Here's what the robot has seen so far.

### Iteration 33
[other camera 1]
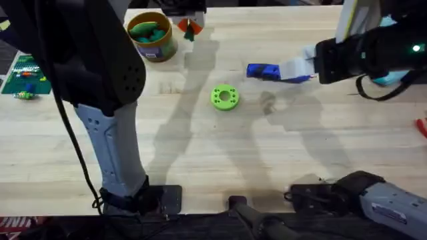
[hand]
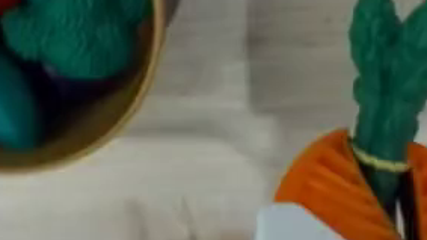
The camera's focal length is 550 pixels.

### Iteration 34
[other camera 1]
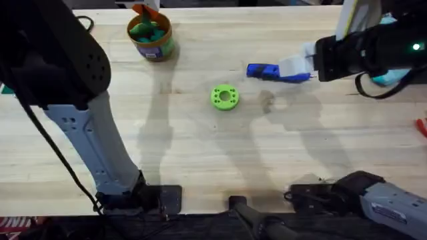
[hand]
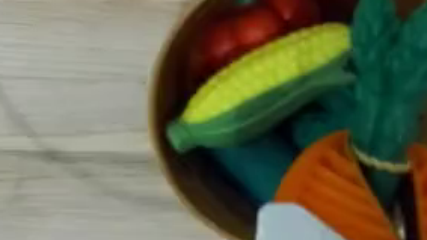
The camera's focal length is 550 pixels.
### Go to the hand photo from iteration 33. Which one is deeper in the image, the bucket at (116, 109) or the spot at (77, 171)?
the spot at (77, 171)

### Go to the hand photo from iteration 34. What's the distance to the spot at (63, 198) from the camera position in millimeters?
359 millimetres

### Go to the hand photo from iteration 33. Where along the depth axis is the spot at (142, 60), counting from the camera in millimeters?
248 millimetres

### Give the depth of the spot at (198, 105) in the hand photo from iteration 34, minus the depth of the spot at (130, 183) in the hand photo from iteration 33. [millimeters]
-102 millimetres

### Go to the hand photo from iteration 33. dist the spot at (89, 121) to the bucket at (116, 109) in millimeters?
21 millimetres

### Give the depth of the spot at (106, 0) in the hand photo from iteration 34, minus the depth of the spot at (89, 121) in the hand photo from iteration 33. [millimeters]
75 millimetres

